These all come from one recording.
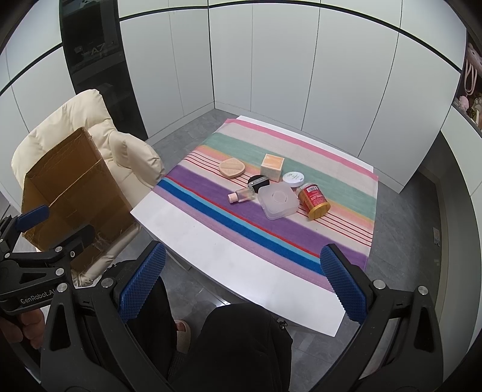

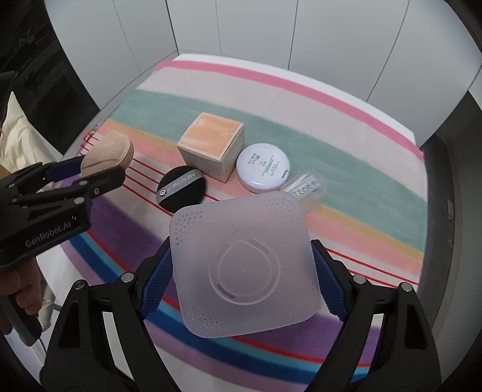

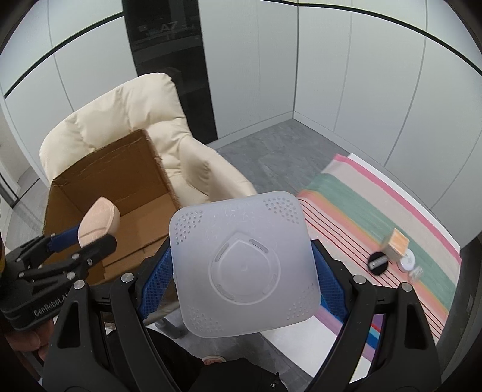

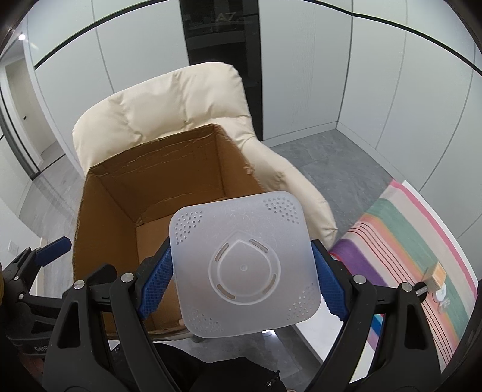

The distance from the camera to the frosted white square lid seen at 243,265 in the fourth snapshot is ten centimetres.
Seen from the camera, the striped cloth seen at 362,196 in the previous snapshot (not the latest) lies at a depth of forty-one centimetres.
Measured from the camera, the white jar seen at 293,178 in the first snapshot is forty-five centimetres away.
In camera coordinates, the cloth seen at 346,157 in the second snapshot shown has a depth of twenty-one centimetres.
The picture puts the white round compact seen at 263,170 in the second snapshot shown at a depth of nineteen centimetres.
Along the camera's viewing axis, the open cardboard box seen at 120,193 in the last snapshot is thirty-five centimetres out.
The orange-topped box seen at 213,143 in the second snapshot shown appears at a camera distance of seventeen centimetres.
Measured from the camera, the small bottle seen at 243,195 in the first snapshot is forty-four centimetres away.
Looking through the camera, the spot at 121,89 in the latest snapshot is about sixty-two centimetres away.
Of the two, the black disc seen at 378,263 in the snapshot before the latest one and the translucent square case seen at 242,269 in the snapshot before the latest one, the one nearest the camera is the translucent square case.
